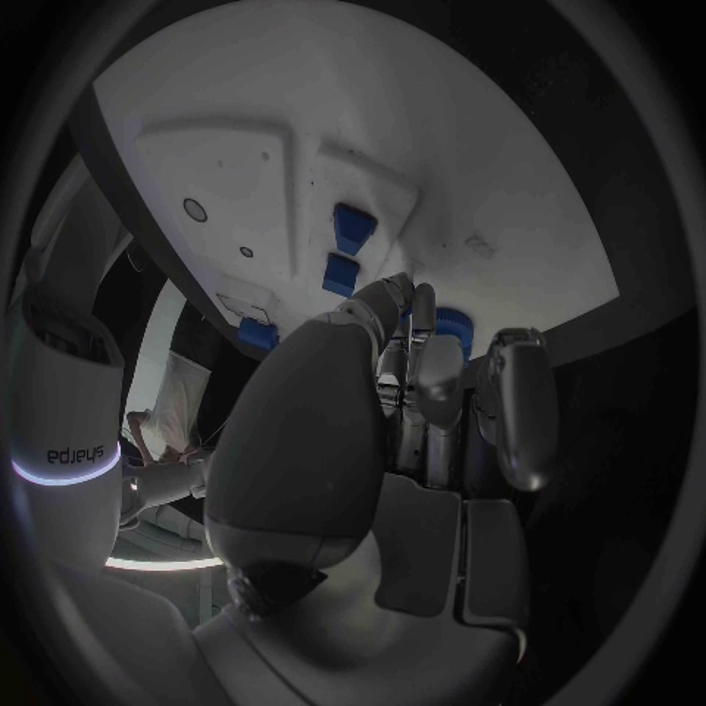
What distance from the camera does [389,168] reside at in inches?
3.04

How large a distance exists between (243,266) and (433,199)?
0.162 m

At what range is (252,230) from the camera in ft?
0.391

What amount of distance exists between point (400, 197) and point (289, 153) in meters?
0.057

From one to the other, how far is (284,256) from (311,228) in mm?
40

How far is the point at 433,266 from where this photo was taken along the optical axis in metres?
0.123

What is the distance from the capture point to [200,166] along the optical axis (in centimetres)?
7.5

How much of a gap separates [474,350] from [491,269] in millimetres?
106

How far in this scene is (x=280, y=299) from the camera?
0.726 ft

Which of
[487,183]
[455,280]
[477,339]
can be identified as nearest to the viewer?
[487,183]

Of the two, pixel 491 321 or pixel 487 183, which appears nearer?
pixel 487 183

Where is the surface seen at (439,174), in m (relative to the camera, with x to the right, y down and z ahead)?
(0.038, -0.066, 0.072)

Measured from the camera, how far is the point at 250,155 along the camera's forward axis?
0.072 metres

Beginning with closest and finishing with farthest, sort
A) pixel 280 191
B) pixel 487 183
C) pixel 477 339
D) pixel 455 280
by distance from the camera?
pixel 487 183 < pixel 280 191 < pixel 455 280 < pixel 477 339

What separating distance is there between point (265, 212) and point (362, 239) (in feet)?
0.214

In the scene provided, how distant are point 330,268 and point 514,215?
0.111 metres

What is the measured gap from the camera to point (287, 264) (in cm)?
14.7

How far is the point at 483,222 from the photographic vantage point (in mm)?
83

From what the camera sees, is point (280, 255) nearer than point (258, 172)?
No

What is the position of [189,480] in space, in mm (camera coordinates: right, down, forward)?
(-496, 303, 425)

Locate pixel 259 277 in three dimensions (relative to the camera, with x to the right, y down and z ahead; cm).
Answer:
(-9.8, -6.3, 18.6)

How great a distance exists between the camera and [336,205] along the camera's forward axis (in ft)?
0.305

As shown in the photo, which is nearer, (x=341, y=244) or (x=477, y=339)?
(x=341, y=244)
